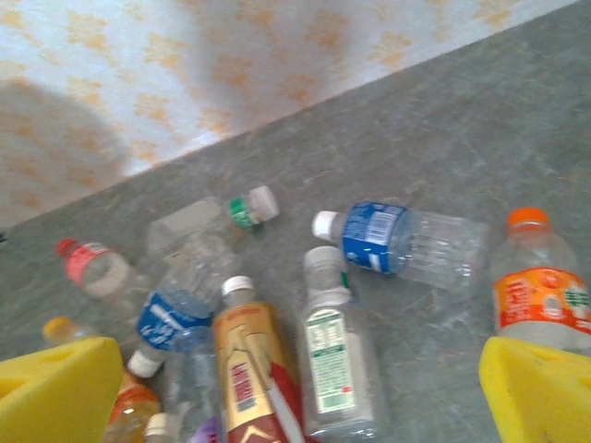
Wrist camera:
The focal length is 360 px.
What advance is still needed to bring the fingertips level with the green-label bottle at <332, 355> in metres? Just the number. 0.133
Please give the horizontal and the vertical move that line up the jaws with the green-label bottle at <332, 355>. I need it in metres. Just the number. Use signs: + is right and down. 0.025, 0.143
